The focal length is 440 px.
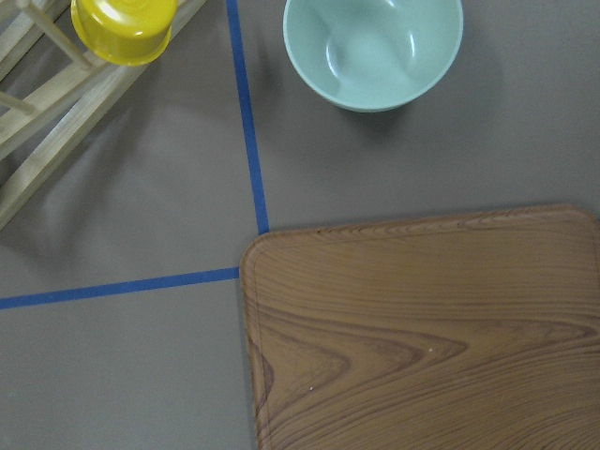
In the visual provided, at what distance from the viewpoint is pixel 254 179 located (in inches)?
15.15

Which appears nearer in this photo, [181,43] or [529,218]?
[529,218]

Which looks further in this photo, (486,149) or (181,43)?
(181,43)

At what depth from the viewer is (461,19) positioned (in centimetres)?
32.3

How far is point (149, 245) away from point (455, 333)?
0.271m

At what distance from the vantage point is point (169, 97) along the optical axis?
39.6 cm

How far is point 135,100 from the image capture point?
39.9 centimetres

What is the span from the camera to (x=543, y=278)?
0.344 m

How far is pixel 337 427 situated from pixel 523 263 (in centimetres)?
20.1

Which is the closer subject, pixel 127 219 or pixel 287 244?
pixel 287 244

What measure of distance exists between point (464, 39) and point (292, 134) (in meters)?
0.169

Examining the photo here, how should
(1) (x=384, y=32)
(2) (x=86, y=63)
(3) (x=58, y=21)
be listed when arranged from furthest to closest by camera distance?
(3) (x=58, y=21)
(1) (x=384, y=32)
(2) (x=86, y=63)

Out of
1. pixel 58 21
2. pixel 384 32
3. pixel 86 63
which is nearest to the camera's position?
pixel 86 63

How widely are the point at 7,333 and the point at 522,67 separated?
0.513 metres

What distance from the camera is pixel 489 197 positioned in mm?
366

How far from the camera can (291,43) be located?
0.332 m

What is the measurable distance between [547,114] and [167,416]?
41.5 cm

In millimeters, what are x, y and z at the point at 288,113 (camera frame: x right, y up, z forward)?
(-11, 100, 385)

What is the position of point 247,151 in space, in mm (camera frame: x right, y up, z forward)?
(-47, 68, 387)

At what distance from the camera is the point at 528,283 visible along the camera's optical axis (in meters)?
0.345

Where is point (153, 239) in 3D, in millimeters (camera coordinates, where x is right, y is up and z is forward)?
(-132, -11, 390)

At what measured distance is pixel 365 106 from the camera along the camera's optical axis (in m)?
0.323

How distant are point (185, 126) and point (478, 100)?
25.7cm
